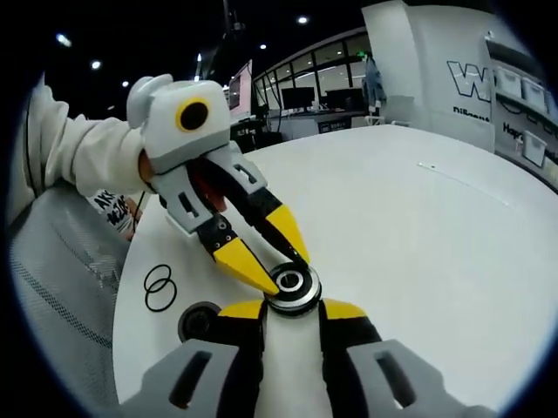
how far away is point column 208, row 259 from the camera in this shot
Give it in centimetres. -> around 18.3 centimetres
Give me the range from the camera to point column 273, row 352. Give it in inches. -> around 3.7 inches
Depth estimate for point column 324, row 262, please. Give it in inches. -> around 6.1 inches
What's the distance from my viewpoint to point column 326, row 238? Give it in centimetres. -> around 18.2 centimetres
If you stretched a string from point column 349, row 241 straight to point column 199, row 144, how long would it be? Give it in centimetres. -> around 16.0 centimetres
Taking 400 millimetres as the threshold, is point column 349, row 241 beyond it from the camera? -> no
